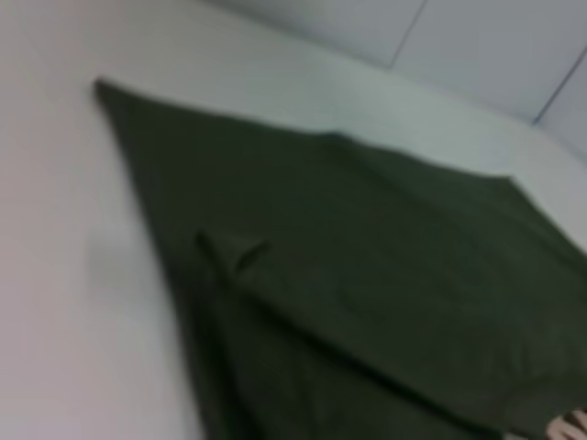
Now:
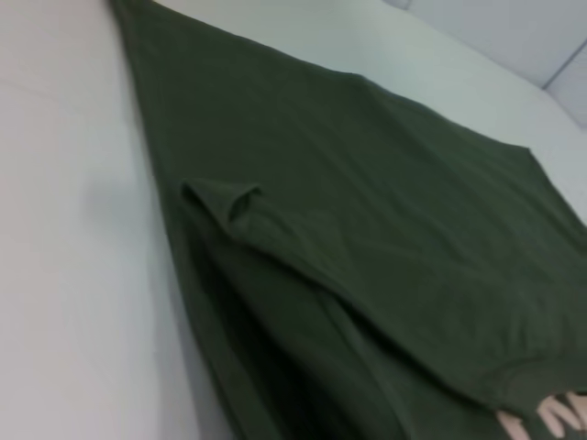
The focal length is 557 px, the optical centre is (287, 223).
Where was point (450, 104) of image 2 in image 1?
[444, 153]
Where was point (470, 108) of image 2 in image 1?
[464, 153]
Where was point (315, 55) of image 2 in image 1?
[310, 125]
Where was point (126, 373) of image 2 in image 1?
out of view
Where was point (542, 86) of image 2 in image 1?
[533, 120]
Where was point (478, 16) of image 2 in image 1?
[460, 62]
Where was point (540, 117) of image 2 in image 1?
[534, 152]
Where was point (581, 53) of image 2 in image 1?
[565, 85]
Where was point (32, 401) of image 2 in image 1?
out of view
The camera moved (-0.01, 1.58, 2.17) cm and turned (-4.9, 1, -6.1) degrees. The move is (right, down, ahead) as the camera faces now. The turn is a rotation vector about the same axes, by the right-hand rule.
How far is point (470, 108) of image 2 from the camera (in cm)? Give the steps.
In image 1: (464, 153)
Lens distortion: small
Without the rotation = (464, 153) rotated by (4.9, -1, 6.1) degrees = (465, 124)
Parallax in y = 124 − 108 = 16 px
Pixels from centre = 124 − 223 = -99 px
Depth = (focal length × move down − pixels from centre × move ahead) ÷ parallax = (557 × 1.58 − (-99) × 2.17) ÷ 16 = (880.06 − (-214.83)) ÷ 16 = 1094.89 ÷ 16 = 68.4 cm
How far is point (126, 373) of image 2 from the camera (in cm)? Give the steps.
In image 1: out of view, so can't triangulate
Depth ≈ 19.8 cm
